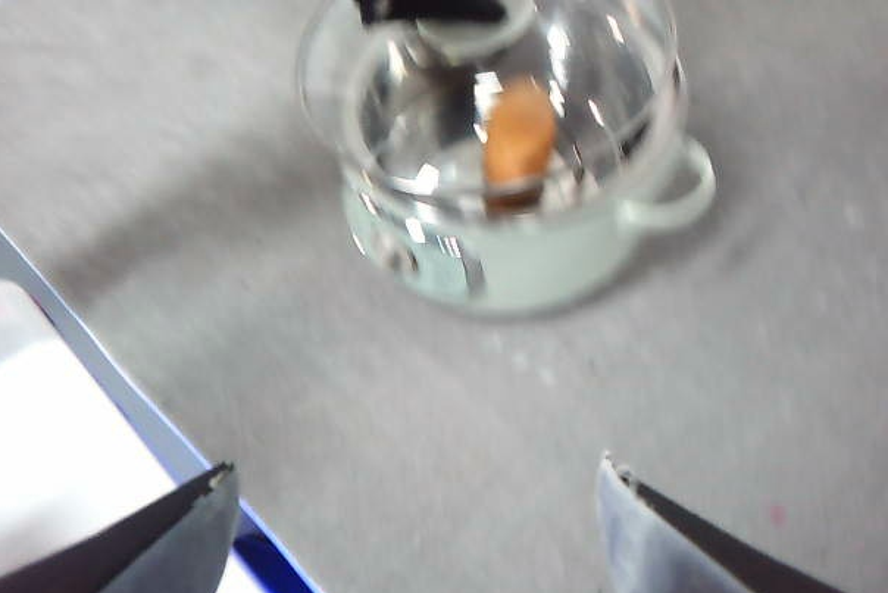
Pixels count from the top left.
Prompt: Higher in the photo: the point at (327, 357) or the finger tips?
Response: the point at (327, 357)

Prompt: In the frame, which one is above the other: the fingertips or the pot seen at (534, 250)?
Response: the pot seen at (534, 250)

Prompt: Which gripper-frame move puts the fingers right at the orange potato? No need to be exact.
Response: right: 3 in, up: 2 in and forward: 15 in

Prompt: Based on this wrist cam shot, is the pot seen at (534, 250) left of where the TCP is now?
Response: no

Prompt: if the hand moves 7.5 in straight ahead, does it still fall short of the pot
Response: yes

